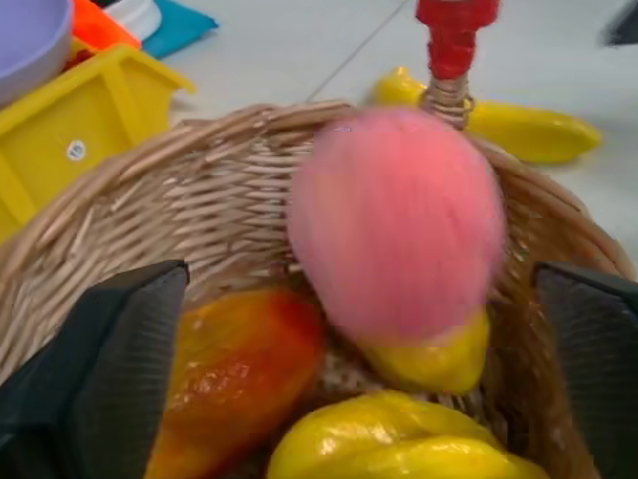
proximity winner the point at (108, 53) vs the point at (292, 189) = the point at (292, 189)
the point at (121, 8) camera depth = 434 mm
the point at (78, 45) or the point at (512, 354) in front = the point at (512, 354)
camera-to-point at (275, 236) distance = 240 mm
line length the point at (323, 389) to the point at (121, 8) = 375 mm
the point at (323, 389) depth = 208 mm
